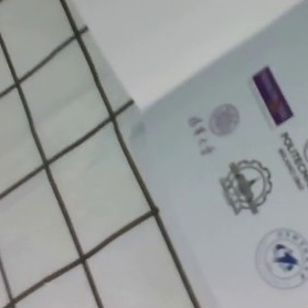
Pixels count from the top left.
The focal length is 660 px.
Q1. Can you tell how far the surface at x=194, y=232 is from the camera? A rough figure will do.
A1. Maybe 0.28 m.

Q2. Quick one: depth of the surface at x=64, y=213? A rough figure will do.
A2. About 0.31 m.

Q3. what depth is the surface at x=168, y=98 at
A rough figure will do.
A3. 0.29 m.

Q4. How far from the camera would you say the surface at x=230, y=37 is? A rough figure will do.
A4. It's roughly 0.28 m from the lens.

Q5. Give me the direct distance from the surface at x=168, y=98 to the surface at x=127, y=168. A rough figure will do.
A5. 0.04 m

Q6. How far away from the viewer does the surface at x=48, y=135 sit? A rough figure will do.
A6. It's about 0.32 m away.

